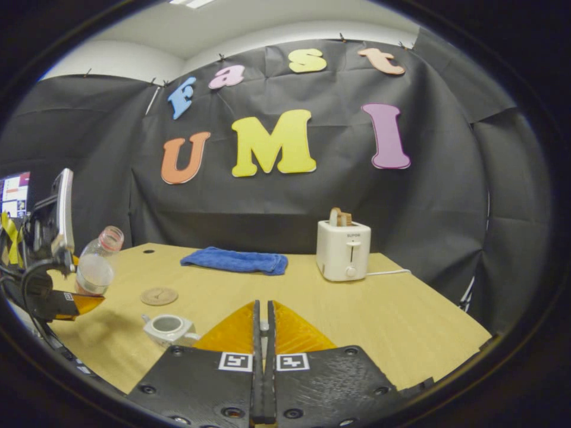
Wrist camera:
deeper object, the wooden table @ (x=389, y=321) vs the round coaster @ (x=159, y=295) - the round coaster
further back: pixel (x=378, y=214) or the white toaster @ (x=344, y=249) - pixel (x=378, y=214)
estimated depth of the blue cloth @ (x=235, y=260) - 61.0 cm
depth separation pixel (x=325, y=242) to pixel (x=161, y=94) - 40.5 cm
